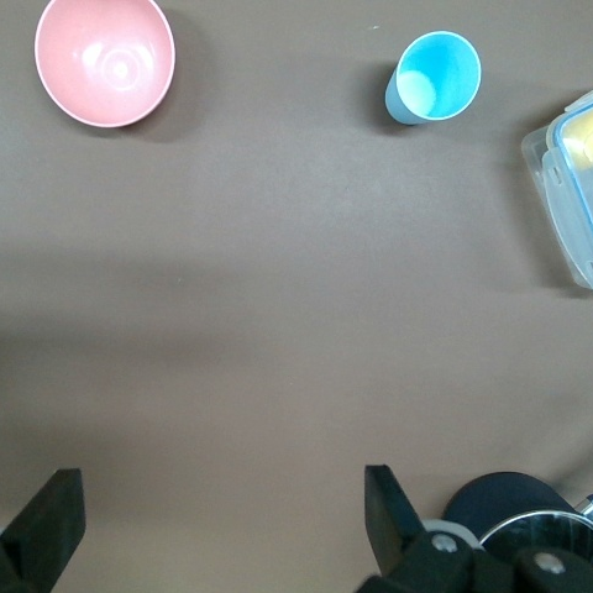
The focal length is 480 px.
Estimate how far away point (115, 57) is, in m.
0.491
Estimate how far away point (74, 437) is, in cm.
58.5
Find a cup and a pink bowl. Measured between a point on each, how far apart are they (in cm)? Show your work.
Cup: pixel (434, 83), depth ~ 49.9 cm
Pink bowl: pixel (104, 52), depth ~ 48.9 cm
Gap across the image ~ 34.5 cm
Depth gap = 49.9 - 48.9 = 1.0 cm
Total distance = sqrt(gap across the image**2 + depth gap**2) = sqrt(34.5**2 + 1.0**2) = 34.5 cm
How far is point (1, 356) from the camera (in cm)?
56.7
